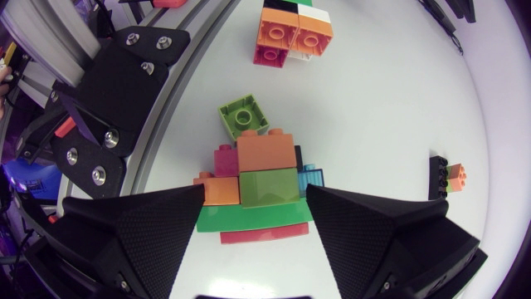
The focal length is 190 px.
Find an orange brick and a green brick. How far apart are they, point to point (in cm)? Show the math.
Orange brick: at (221, 190), depth ≈ 11.9 cm
Green brick: at (268, 186), depth ≈ 10.0 cm
Offset across the image ≈ 3.0 cm
Depth offset = 11.9 - 10.0 = 1.9 cm
Distance = √(offset across the image² + depth offset²) = √(3.0² + 1.9²) = 3.6 cm
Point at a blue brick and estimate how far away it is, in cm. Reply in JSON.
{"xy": [310, 175], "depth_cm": 13.8}
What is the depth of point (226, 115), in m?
0.156
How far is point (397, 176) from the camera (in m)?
0.178
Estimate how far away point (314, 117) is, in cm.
18.1
